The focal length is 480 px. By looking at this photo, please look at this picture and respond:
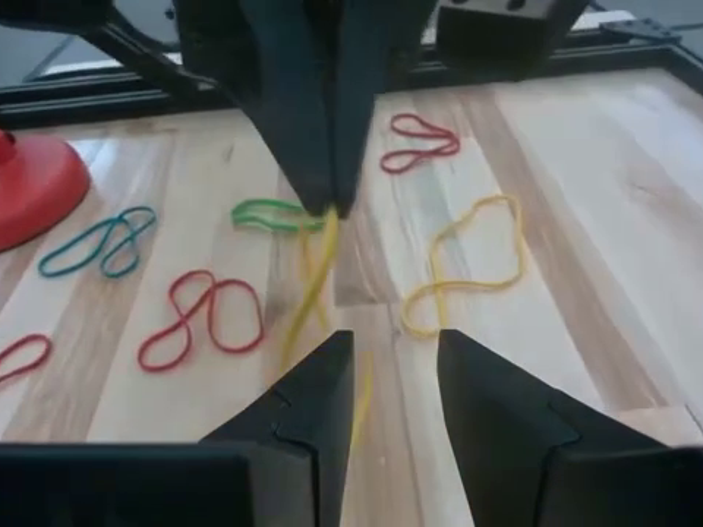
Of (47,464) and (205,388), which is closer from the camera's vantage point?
(47,464)

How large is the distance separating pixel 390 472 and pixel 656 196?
28.4cm

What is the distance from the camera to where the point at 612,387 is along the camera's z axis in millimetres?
241

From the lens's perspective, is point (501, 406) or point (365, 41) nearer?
point (501, 406)

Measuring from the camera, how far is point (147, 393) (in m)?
0.258

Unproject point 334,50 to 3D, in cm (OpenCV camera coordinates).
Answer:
(-0.4, -5.2, 11.6)

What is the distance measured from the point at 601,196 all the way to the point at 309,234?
21.8 cm

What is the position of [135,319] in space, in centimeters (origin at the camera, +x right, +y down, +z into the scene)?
(-13.5, 3.5, 29.8)

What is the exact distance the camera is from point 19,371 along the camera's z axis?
0.274 metres

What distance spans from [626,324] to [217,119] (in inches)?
16.06

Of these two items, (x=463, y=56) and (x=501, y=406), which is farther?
(x=463, y=56)

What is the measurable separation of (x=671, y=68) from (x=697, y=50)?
27mm

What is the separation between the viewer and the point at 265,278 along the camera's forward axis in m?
0.315

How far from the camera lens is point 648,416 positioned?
22.9cm

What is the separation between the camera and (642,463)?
4.3 centimetres

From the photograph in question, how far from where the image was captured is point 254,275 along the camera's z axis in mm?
318

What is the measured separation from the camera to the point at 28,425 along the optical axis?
0.819ft
